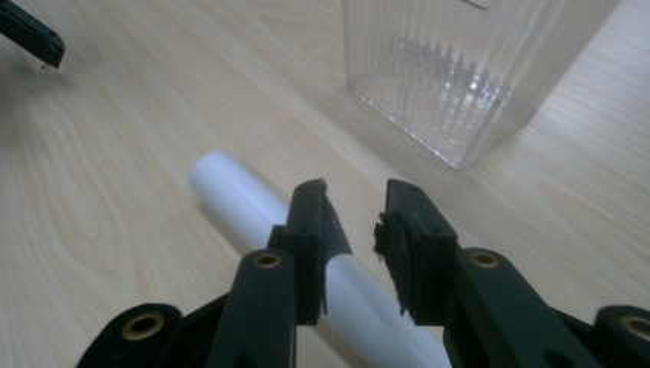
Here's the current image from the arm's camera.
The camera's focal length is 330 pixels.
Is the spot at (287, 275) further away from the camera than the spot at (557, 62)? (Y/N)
N.
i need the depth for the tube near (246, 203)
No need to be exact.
152 millimeters.
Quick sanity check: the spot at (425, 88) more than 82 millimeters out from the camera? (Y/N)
Y.
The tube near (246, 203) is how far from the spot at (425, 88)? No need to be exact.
104 millimeters.
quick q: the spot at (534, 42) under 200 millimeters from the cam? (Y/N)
Y.
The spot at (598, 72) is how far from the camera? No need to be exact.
228 millimeters.
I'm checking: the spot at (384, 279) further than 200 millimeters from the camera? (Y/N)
N.
